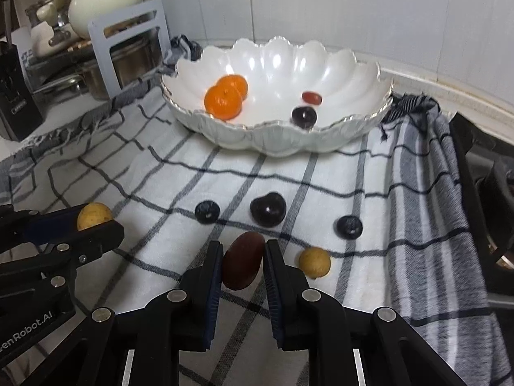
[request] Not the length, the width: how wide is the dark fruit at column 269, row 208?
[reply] 2.8 cm
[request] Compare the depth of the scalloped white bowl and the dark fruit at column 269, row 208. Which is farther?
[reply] the scalloped white bowl
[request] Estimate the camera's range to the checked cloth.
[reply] 29.1 cm
